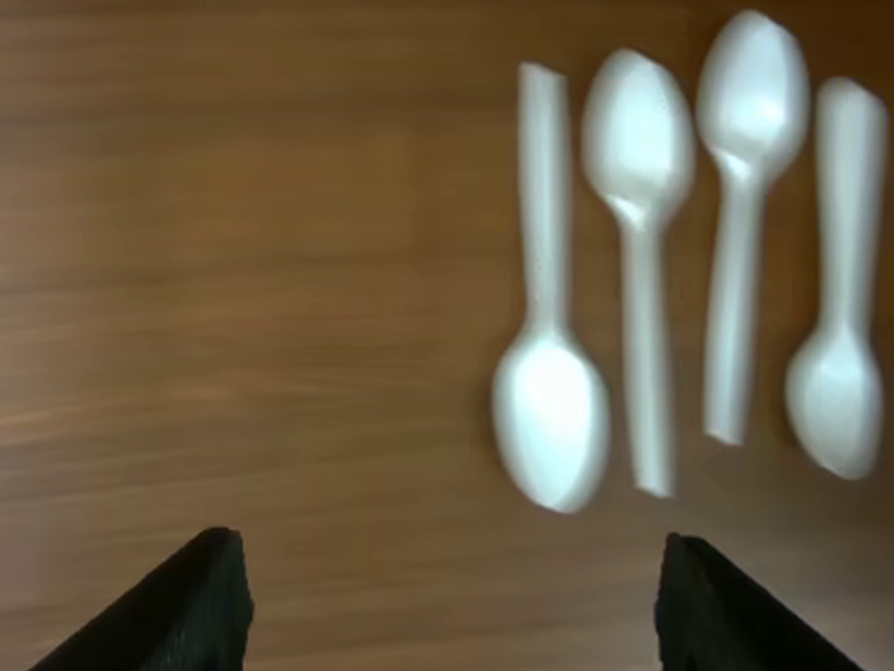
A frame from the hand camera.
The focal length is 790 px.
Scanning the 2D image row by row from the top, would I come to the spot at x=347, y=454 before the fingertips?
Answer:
Yes.
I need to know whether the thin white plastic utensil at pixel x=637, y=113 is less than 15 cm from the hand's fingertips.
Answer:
No.
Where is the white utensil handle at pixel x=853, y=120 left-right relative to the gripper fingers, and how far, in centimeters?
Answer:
17 cm to the right.
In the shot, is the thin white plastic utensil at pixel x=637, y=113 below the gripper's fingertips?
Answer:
No.
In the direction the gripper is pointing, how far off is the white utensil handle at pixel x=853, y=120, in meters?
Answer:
0.26 m.
